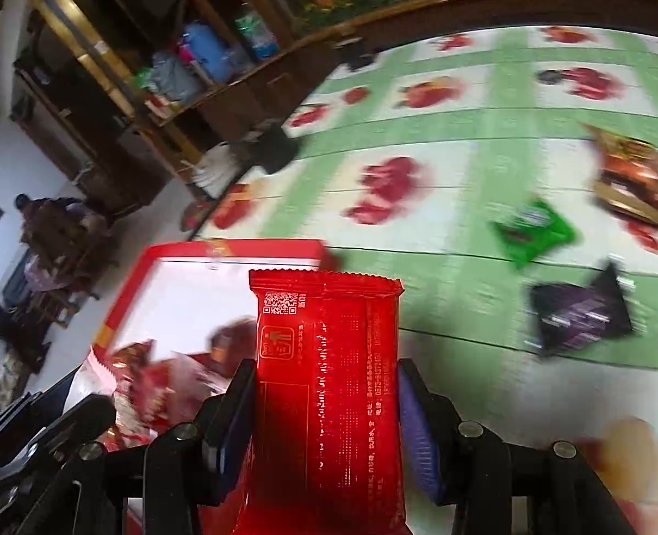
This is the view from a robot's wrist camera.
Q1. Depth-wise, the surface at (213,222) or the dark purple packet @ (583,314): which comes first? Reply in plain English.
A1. The dark purple packet @ (583,314) is the nearer one.

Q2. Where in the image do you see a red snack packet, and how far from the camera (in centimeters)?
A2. (327,407), 10.7 cm

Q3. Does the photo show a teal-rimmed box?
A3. no

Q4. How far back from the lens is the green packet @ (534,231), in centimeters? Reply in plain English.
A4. The camera is 17.6 cm from the green packet @ (534,231).

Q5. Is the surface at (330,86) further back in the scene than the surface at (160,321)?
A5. yes

